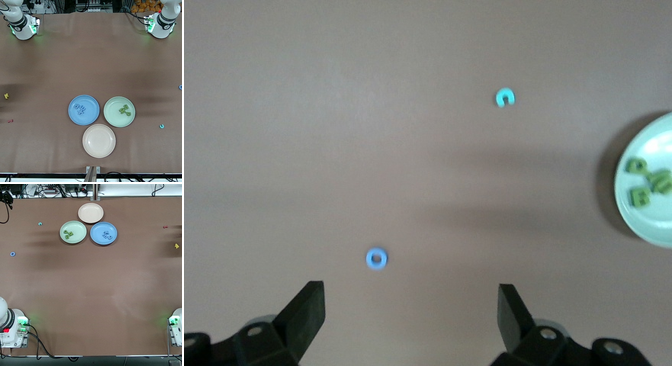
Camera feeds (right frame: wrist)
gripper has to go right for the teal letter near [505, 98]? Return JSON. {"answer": true}
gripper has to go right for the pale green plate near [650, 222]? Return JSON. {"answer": true}
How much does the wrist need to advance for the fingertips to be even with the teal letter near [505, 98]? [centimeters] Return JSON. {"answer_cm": 27}
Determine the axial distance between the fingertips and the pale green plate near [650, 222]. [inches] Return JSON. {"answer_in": 11}
